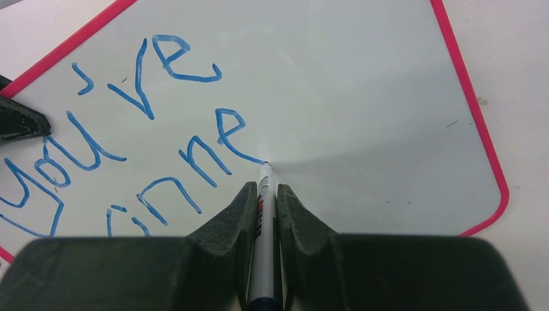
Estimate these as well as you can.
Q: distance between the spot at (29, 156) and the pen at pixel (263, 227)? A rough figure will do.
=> 7 inches.
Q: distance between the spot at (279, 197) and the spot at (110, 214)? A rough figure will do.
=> 6 inches.
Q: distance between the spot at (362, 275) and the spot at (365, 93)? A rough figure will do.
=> 7 inches.
